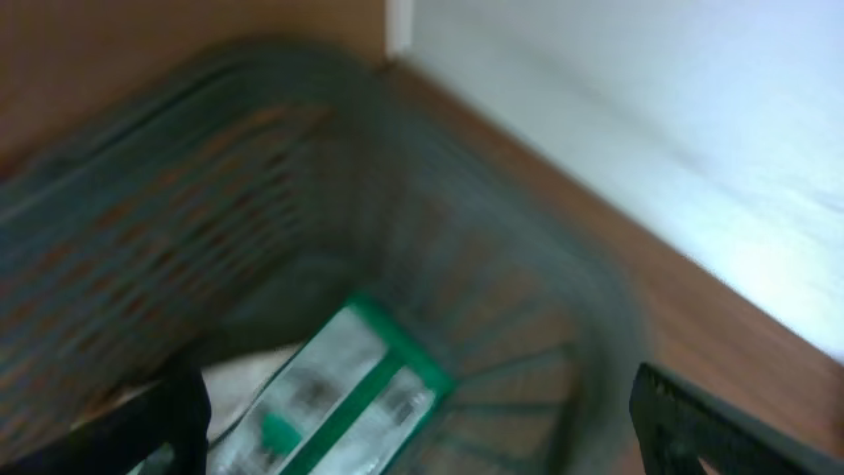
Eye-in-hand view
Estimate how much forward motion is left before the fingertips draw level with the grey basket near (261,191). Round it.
9 inches.
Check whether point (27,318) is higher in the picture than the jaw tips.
Yes.
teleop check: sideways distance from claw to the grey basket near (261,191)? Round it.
Left by 5 inches.
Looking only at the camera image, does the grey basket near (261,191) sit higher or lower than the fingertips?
Higher.
